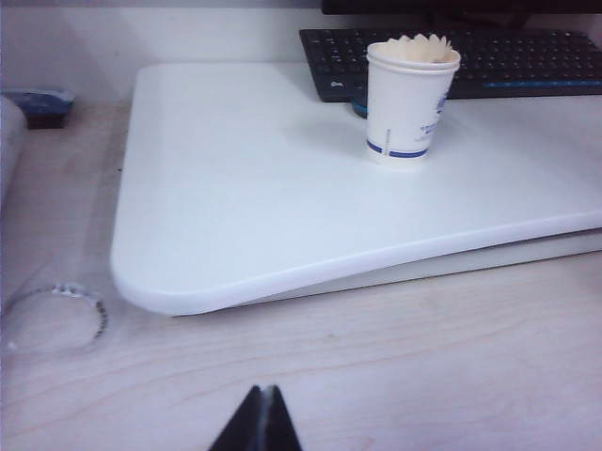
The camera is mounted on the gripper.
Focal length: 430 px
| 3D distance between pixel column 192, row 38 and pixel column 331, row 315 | 45.9 cm |
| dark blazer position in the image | not in frame |
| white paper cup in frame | yes |
